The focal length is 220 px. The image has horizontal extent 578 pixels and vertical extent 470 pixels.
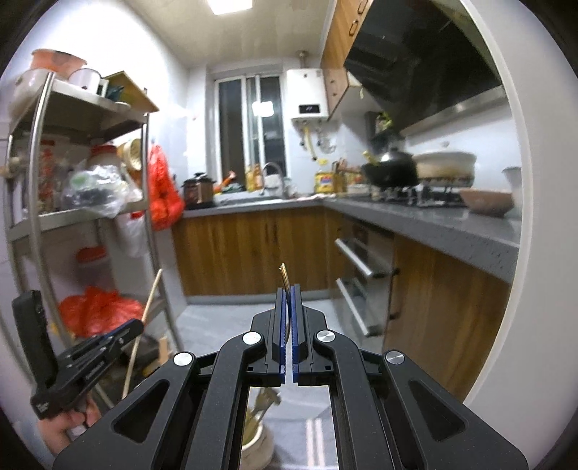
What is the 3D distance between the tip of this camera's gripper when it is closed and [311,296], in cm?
163.7

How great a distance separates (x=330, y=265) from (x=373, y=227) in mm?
951

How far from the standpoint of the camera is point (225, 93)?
2.004 m

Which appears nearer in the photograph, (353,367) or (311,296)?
(353,367)

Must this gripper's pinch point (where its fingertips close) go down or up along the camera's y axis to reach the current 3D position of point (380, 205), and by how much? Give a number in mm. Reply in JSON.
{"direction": "up", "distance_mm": 139}

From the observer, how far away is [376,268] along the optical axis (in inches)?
25.54

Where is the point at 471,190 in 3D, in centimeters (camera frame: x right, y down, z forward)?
(38.3, -10.3, 34.4)

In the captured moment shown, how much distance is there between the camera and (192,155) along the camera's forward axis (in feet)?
6.168

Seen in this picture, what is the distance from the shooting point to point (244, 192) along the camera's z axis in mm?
2107

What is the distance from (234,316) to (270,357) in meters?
1.622

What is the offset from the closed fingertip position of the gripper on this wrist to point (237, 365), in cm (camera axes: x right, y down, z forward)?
(-1.9, 0.6, -6.5)

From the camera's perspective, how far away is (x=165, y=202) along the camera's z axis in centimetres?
132.7

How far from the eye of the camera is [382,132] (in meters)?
1.392

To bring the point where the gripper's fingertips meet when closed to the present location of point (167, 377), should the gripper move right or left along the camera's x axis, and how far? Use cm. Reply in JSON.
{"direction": "left", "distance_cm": 4.1}

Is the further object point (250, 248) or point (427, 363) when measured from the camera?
point (250, 248)

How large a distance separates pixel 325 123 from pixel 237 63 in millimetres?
1207

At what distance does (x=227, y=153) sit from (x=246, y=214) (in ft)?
3.190

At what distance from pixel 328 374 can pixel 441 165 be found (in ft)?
2.351

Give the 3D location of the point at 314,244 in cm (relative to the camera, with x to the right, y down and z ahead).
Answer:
(18.2, 3.9, 162.4)

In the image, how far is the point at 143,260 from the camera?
118.0 cm

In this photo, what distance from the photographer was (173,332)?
890 mm

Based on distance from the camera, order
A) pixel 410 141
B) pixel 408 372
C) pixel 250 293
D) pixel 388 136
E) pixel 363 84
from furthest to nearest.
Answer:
pixel 250 293
pixel 388 136
pixel 410 141
pixel 363 84
pixel 408 372

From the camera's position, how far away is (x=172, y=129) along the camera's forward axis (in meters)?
1.574

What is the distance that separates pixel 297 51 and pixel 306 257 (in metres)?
2.090

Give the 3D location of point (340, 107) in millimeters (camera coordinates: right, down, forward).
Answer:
(414, -1068, 1551)

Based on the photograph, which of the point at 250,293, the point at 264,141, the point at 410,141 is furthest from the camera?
the point at 264,141

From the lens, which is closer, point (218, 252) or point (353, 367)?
point (353, 367)
